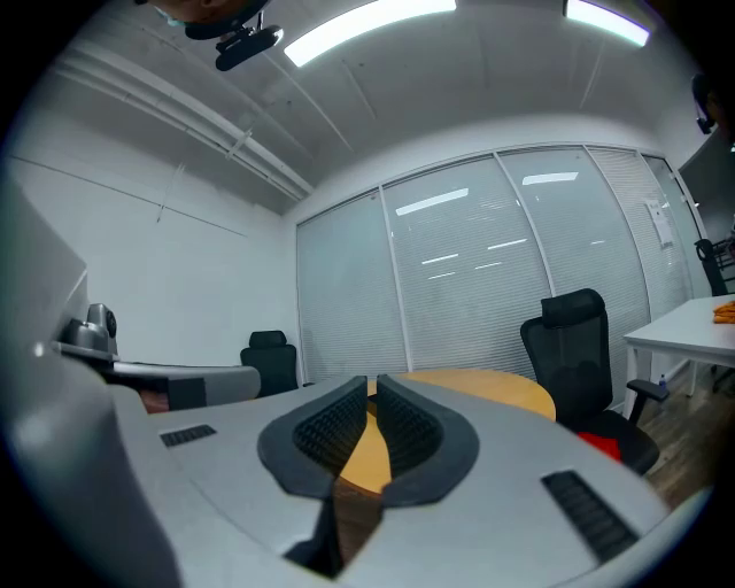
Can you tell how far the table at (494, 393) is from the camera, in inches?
22.5
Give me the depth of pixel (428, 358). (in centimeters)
114.6
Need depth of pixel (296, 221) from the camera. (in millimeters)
1876
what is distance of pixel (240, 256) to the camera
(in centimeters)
144.5
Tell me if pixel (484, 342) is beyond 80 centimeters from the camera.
yes
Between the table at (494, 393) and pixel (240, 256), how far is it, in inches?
83.9
